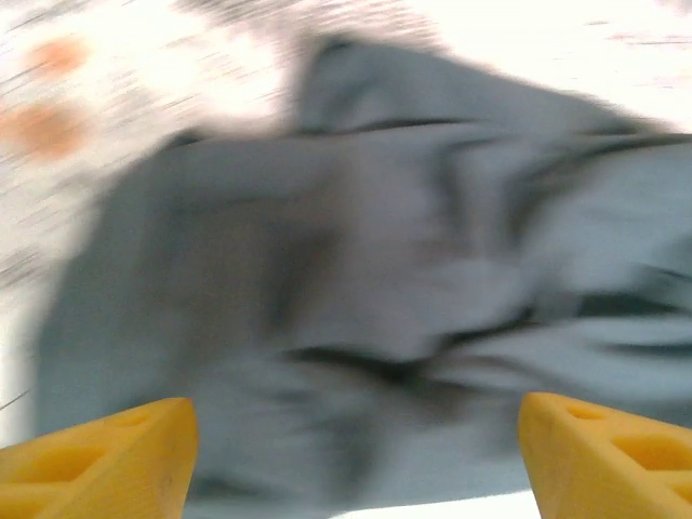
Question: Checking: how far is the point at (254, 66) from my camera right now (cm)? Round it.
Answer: The point at (254, 66) sits about 22 centimeters away.

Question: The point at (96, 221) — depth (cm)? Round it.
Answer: About 19 centimeters.

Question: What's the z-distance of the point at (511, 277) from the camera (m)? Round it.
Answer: Depth: 0.24 meters.

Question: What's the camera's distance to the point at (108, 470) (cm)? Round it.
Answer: It's roughly 6 centimeters from the lens.

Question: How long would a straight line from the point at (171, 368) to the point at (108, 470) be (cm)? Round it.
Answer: ~13 centimeters

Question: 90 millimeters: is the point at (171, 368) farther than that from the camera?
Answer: Yes.

